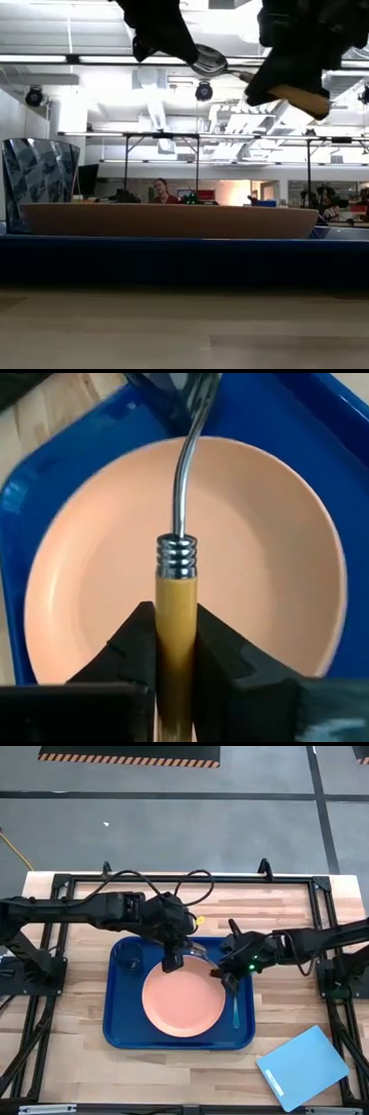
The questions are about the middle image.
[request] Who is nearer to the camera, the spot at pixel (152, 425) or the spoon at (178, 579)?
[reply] That's the spoon at (178, 579).
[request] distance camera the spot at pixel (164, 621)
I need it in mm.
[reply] The depth is 82 millimeters.
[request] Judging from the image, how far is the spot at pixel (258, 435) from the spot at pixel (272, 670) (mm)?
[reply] Around 283 millimeters, point to point.
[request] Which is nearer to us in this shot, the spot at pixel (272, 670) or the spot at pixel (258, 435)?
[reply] Looks like the spot at pixel (272, 670).
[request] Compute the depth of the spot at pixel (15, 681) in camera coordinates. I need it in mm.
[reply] That's 276 millimeters.
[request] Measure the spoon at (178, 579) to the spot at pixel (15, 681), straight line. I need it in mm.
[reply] Best guess: 265 millimeters.
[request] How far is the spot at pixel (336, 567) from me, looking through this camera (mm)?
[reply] Its depth is about 214 millimeters.
